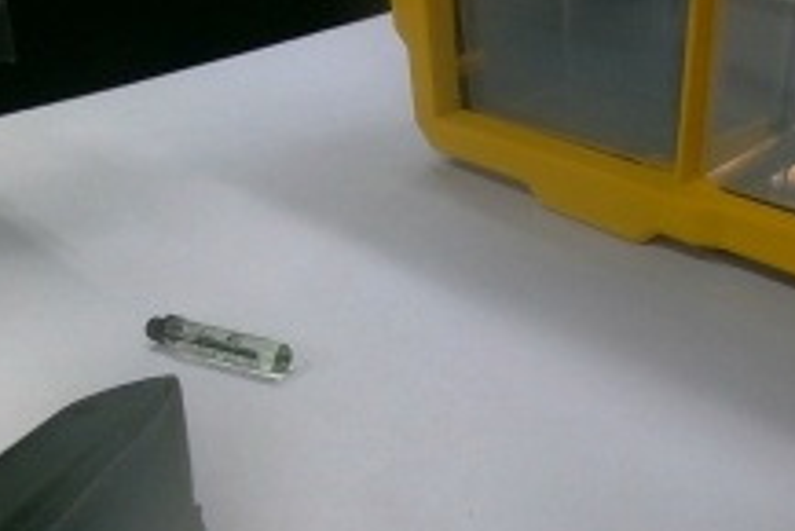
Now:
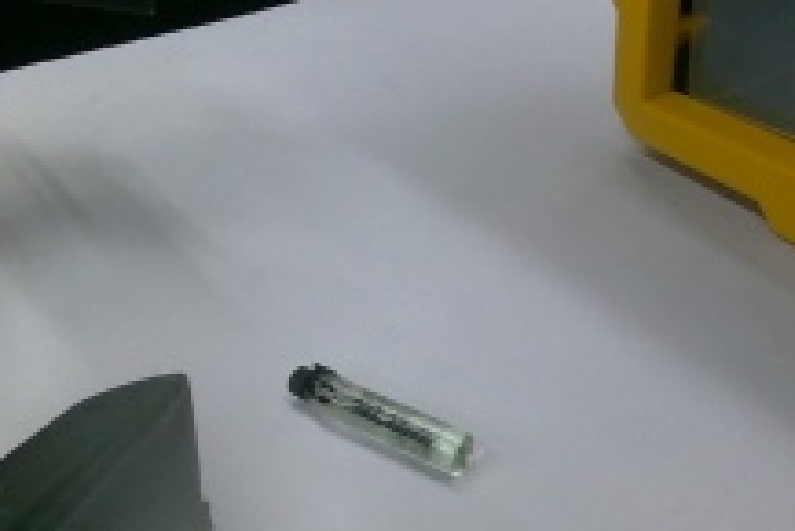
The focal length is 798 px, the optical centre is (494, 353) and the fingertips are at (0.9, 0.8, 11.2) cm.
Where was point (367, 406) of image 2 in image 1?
[205, 336]
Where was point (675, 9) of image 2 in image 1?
[453, 48]
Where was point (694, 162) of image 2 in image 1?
[480, 161]
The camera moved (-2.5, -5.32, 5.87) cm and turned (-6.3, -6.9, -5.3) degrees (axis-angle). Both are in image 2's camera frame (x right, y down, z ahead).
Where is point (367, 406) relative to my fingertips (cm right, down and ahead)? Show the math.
In image 1: (205, 336)
Lens distortion: small
Corrected for the turn = (205, 336) rotated by (6.3, 6.9, 5.3) degrees = (314, 228)
Parallax in y = 228 − 406 = -178 px
Pixels from centre = 228 − 353 = -125 px
Depth = (focal length × move down − pixels from centre × move ahead) ÷ parallax = (798 × (-5.32) − (-125) × 5.87) ÷ (-178) = (-4245.36 − (-733.75)) ÷ (-178) = -3511.61 ÷ (-178) = 19.7 cm
Right of the camera = (x − centre x) × depth ÷ focal length = (367 − 494) × 19.7 ÷ 798 = -3.1 cm
Down from the camera = (y − centre y) × depth ÷ focal length = (406 − 353) × 19.7 ÷ 798 = 1.3 cm
From the fingertips = (right, down, depth) − fingertips = (-3.1, 1.3, 19.7) − (0.9, 0.8, 11.2) = (-4.0, 0.5, 8.5) cm
Between the fingers? no
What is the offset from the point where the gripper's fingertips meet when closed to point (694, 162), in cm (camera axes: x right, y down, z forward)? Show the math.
In image 1: (480, 161)
Lens distortion: small
Corrected for the turn = (480, 161) rotated by (6.3, 6.9, 5.3) degrees = (600, 68)
Parallax in x = 600 − 694 = -94 px
Pixels from centre = 600 − 494 = 106 px
Depth = (focal length × move right − pixels from centre × move ahead) ÷ parallax = (798 × (-2.5) − 106 × 5.87) ÷ (-94) = (-1995 − 622.22) ÷ (-94) = -2617.22 ÷ (-94) = 27.8 cm
Right of the camera = (x − centre x) × depth ÷ focal length = (694 − 494) × 27.8 ÷ 798 = 7.0 cm
Down from the camera = (y − centre y) × depth ÷ focal length = (162 − 353) × 27.8 ÷ 798 = -6.7 cm
From the fingertips = (right, down, depth) − fingertips = (7.0, -6.7, 27.8) − (0.9, 0.8, 11.2) = (6.1, -7.5, 16.6) cm
Between the fingers? no
